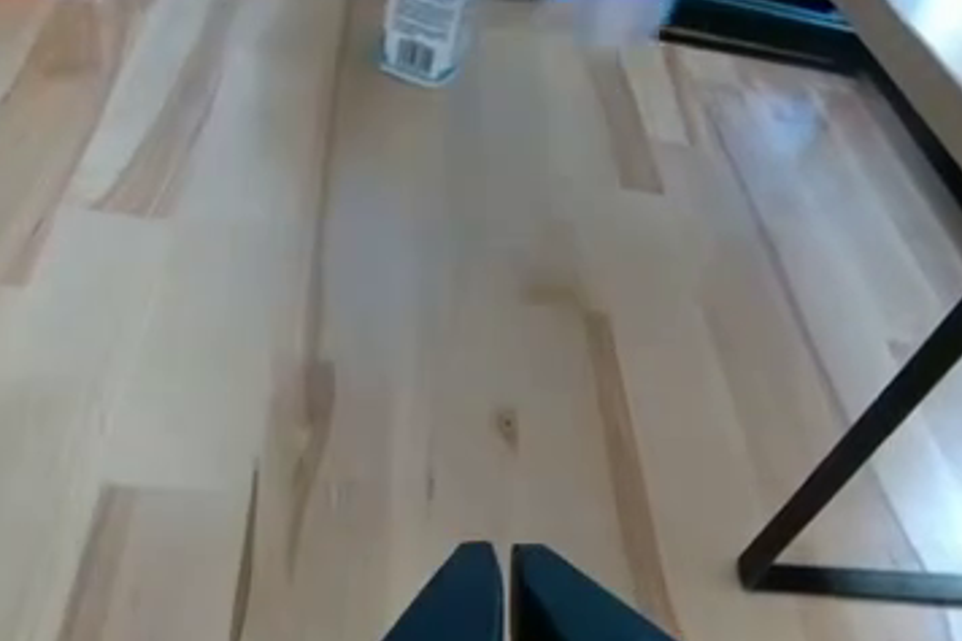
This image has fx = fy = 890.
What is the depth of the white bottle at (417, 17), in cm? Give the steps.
Actual span: about 3.9 cm
Opposite edges: (388, 13), (468, 25)
Apparent span = sqrt((468 - 388)^2 + (25 - 13)^2) = 81 px
Depth = focal length * actual span / apparent span = 890 * 3.9 / 81 = 42.9 cm
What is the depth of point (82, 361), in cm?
29.0
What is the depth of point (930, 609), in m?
0.293
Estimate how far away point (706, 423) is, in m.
0.330
